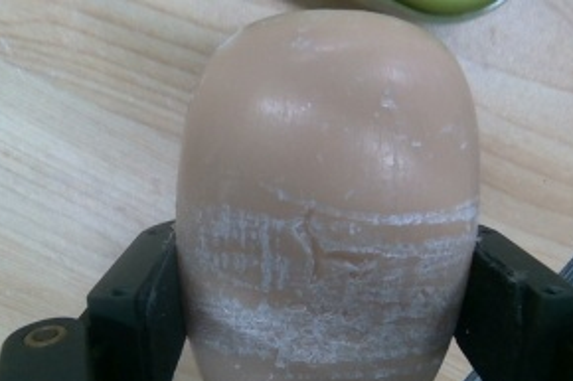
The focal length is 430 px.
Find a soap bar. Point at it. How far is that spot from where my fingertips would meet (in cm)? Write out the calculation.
Where the fingertips would meet: at (325, 269), depth ~ 11.2 cm
Soap bar: at (328, 188), depth ~ 6.8 cm
Forward = object depth - fingertip depth = 6.8 - 11.2 = -4.4 cm
Right of the fingertips ~ -0.3 cm
Down from the fingertips ~ -1.6 cm
Total distance = sqrt(forward**2 + right**2 + down**2) = sqrt((-4.4)**2 + (-0.3)**2 + (-1.6)**2) = 4.7 cm
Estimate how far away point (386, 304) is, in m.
0.076
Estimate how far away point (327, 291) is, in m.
0.074
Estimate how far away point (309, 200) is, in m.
0.069
